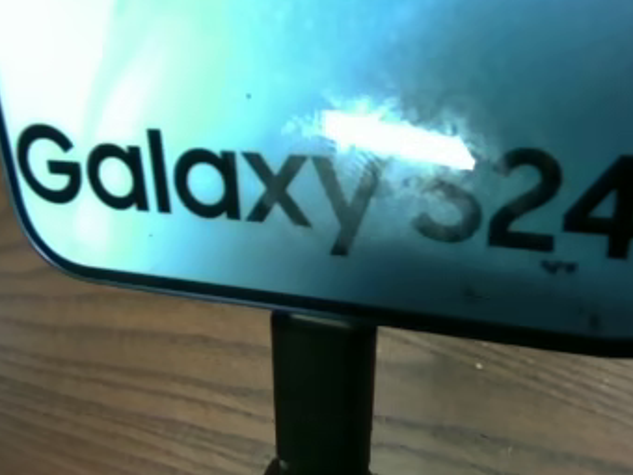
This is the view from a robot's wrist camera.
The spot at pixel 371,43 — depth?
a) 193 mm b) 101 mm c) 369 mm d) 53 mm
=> d
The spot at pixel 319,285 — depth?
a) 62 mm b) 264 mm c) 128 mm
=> a
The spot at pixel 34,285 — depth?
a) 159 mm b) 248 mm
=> b
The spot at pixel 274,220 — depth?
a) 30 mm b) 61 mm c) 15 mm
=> b
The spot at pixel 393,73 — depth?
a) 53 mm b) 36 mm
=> a
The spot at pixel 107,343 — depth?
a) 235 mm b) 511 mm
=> a
